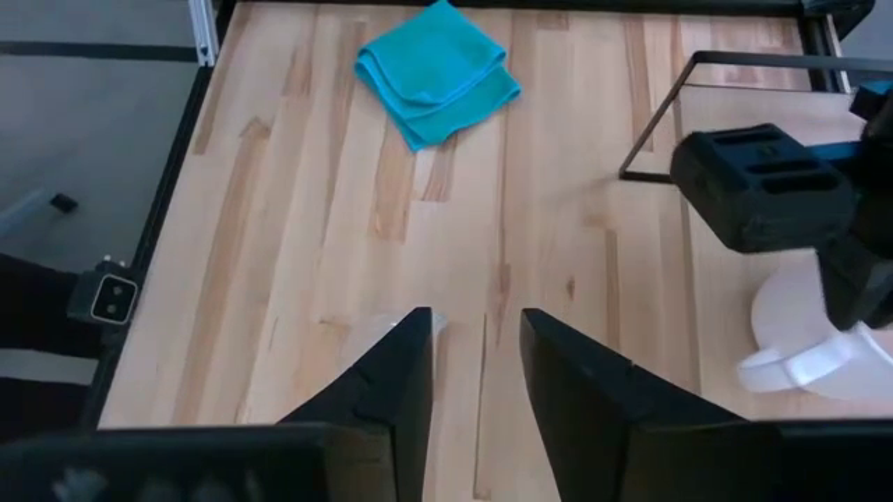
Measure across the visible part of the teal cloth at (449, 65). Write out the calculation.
Physical size: about 15.1 cm
Edge pixels: (386, 108), (489, 39)
Apparent size = sqrt((489 - 386)^2 + (108 - 39)^2) = 124 px
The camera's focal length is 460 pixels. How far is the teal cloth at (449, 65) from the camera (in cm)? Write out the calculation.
Distance from the camera = focal length * physical size / apparent size = 460 * 15.1 / 124 = 56.0 cm
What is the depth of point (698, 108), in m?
0.35
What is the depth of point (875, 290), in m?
0.18
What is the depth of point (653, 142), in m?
0.51
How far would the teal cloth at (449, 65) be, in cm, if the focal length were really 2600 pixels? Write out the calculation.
Distance from the camera = focal length * physical size / apparent size = 2600 * 15.1 / 124 = 316.6 cm
